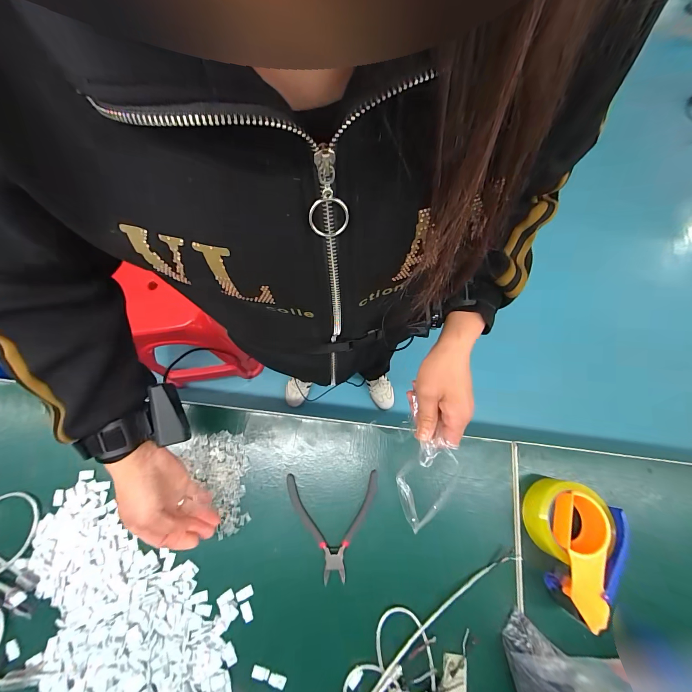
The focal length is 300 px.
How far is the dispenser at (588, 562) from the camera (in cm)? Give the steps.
Edges: (545, 477), (604, 632)
Physical span ≈ 22.8 cm
Apparent span = sqrt((604 - 545)^2 + (632 - 477)^2) = 166 px
Depth = focal length * physical span / apparent span = 300 * 22.8 / 166 = 41.2 cm
